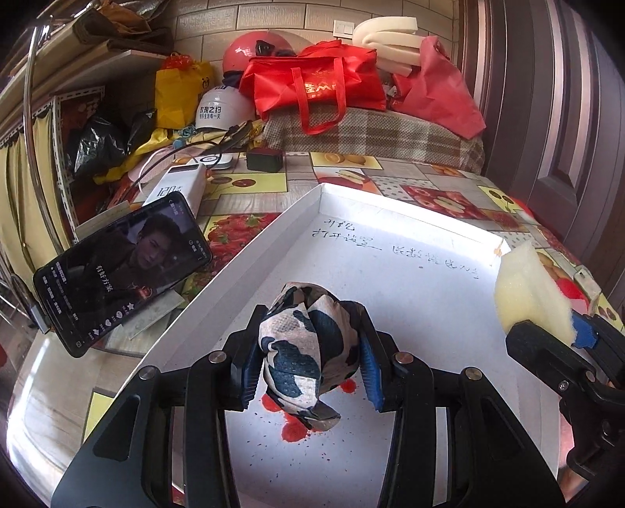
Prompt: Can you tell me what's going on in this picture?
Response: Black gripper jaws hold a crumpled, dark-patterned cloth over a white tray with red spots and handwriting on it, while another gripper holds a pale yellow sponge at the right, with a phone and several bags around the cluttered table.

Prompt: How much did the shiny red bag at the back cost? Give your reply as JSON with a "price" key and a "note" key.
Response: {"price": null, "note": "The photo can't show what the bag cost, so I can't tell."}

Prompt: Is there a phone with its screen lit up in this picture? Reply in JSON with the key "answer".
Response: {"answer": "yes"}

Prompt: Compute the depth of pixel [344, 181] in camera coordinates. Roughly is fine.
Response: Pixel [344, 181] sits about 42 centimeters away.

Prompt: Depth estimate for pixel [416, 106], please. Roughly is fine.
Response: The depth is 59 centimeters.

Prompt: Camera distance of the white tray located at [297, 219]? Roughly is fine.
Response: 25 centimeters.

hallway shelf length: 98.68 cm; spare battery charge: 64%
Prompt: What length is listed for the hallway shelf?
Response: 98.68 cm

